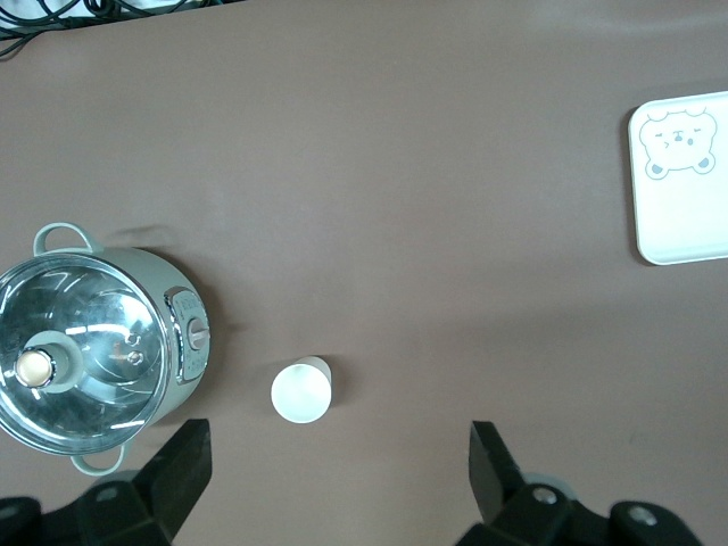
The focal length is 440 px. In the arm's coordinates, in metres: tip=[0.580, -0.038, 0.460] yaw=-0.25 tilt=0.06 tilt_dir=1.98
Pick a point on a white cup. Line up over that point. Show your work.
White cup: at (302, 387)
Spot straight below the gripper: (373, 308)
Gap right in the image ≈ -0.091 m
Gap up in the image ≈ -0.089 m
Image right, in the arm's axes = (cos(yaw), sin(yaw)) = (cos(-0.25), sin(-0.25)) = (0.969, -0.247)
Image up, in the arm's axes = (-sin(yaw), cos(yaw)) = (0.247, 0.969)
Move = gap right × image right + gap up × image up = -0.091 × (0.969, -0.247) + (-0.089) × (0.247, 0.969) = (-0.110, -0.064) m
New position = tip + move = (0.580, -0.038) + (-0.110, -0.064) = (0.470, -0.102) m
Length of the move = √((-0.110)² + (-0.064)²) = 0.127 m
Already lined up (within 0.02 m)? 0.127 ≥ 0.02, so no
